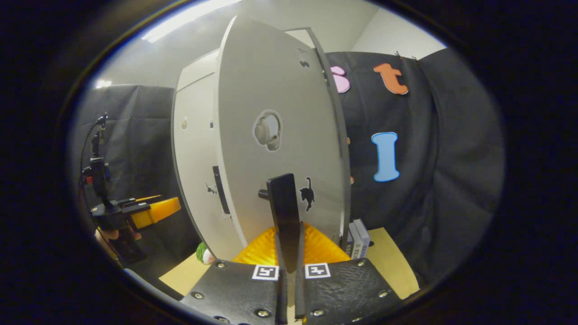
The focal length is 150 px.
- Where along the depth axis is point <340, 76>, counting from the camera? I need it in centimetres. Round it.
- 76 centimeters
- Point <377, 216> vs point <384, 89>, which is nearer the lens?
- point <384, 89>
- How far is point <371, 232> from where the picture was taken? I need it in centimetres. Round it.
- 84 centimeters
- Point <366, 96> — depth? I need it in centimetres. Round it.
- 74 centimeters
- I want to know how far point <402, 235> is from the camera. I need it in centimetres. Round it.
- 81 centimeters
